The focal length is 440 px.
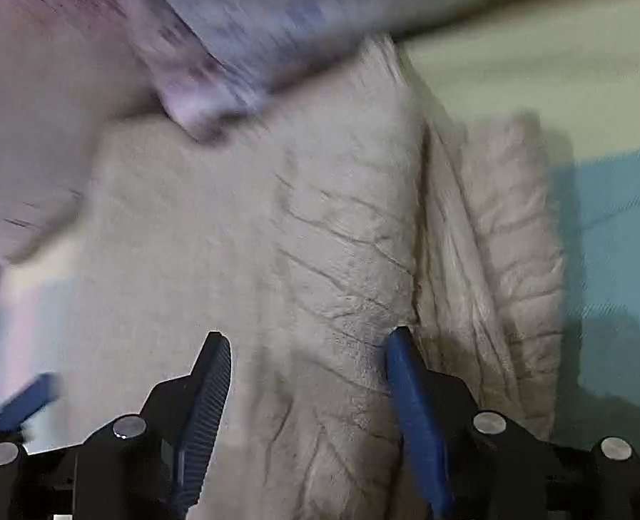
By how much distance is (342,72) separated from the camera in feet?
0.700

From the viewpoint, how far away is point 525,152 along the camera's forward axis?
5.94 inches

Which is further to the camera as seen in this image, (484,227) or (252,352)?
(252,352)

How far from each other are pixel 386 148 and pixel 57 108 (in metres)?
0.224

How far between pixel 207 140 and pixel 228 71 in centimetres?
4.8

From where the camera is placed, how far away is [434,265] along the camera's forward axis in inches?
6.65

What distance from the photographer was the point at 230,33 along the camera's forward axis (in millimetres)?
205

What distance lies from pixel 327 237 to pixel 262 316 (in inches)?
2.03

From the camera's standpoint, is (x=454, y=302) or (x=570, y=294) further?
(x=454, y=302)

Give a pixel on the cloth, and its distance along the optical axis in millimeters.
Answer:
(308,267), 202 millimeters

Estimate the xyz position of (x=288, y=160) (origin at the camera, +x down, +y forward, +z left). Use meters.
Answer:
(-0.052, 0.226, 0.016)

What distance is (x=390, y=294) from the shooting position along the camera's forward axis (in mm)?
172

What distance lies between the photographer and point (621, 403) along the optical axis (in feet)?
0.380

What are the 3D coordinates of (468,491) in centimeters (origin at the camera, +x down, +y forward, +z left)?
(4.1, 6.7, -2.6)

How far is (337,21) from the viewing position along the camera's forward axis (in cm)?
18.4

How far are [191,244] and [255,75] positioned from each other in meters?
0.108

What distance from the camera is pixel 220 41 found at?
0.700ft

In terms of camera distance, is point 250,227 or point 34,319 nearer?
point 250,227
